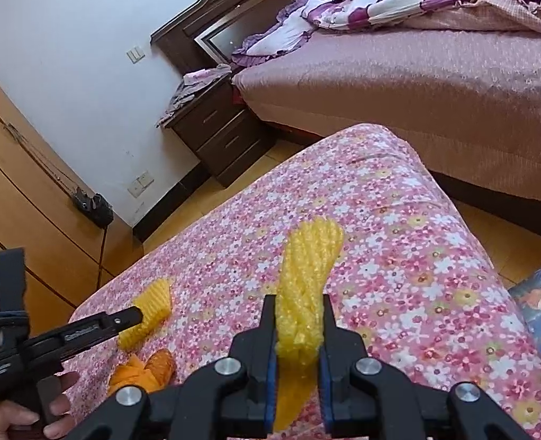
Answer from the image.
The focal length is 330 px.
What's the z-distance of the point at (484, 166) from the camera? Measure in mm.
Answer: Approximately 583mm
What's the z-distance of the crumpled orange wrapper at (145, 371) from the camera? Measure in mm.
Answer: Approximately 222mm
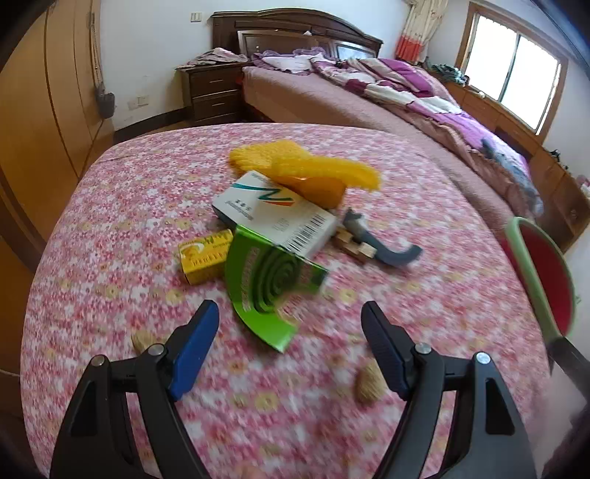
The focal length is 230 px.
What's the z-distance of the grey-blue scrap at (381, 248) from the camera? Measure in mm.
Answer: Approximately 170mm
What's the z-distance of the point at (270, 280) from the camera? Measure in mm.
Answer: Approximately 137mm
